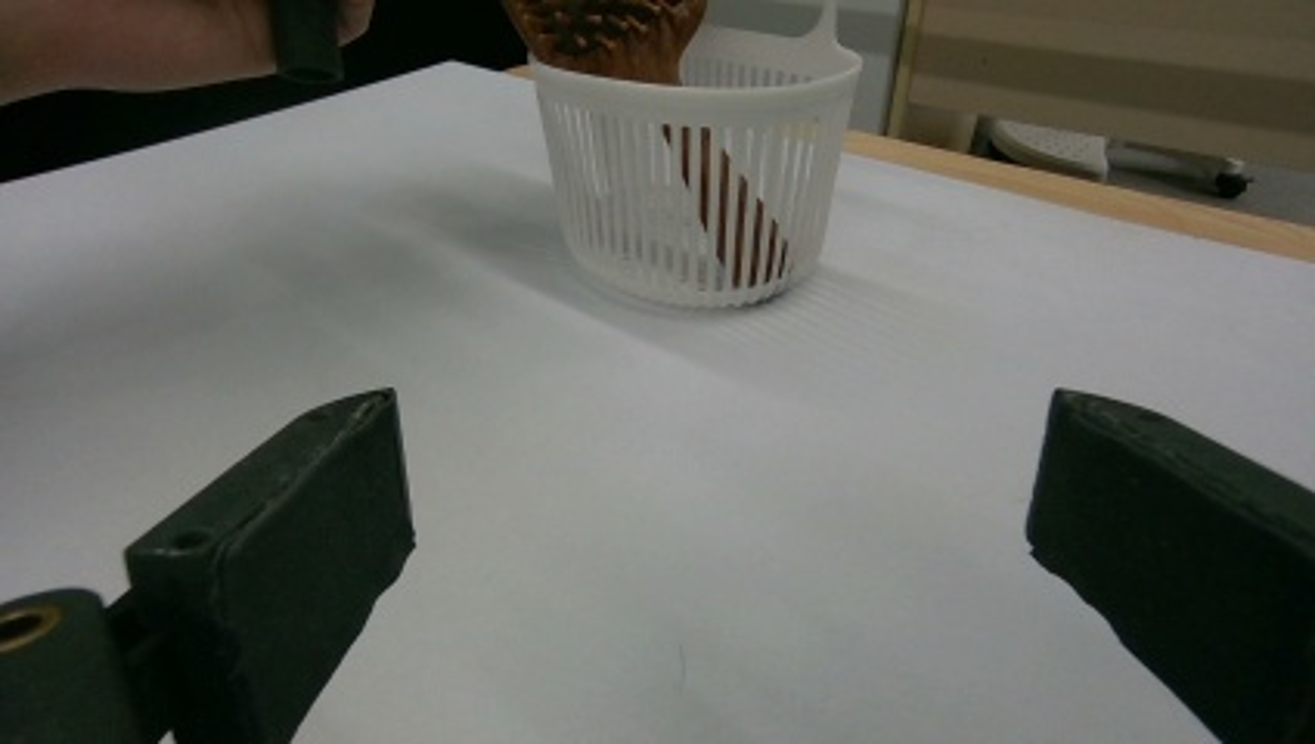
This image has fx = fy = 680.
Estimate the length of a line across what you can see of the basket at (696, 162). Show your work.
True size ~ 12.2 cm
Edges: (558, 196), (841, 143)
Apparent size = sqrt((841 - 558)**2 + (196 - 143)**2) = 288 px
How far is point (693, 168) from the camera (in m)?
0.25
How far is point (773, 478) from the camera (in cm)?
21.9
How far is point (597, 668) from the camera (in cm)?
17.1
